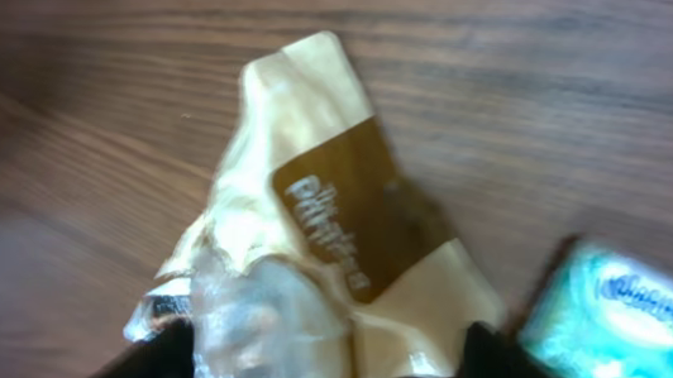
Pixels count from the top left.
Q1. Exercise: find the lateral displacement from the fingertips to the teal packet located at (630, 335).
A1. From here, 11 cm right.

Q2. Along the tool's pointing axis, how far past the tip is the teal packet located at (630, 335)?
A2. I'd say 4 cm.

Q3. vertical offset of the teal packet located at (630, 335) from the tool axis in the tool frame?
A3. You'd move 4 cm down.

